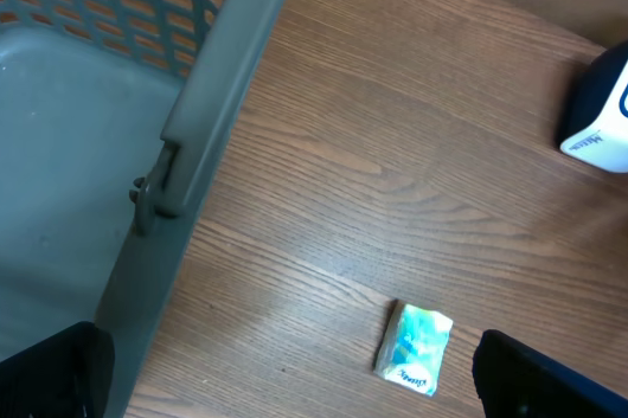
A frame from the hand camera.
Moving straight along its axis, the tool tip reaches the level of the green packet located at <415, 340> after eight inches.
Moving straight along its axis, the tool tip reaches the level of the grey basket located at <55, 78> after thirteen inches.
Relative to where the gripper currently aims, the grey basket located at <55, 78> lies nine inches to the left and one inch up.
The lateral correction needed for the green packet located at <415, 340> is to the right.
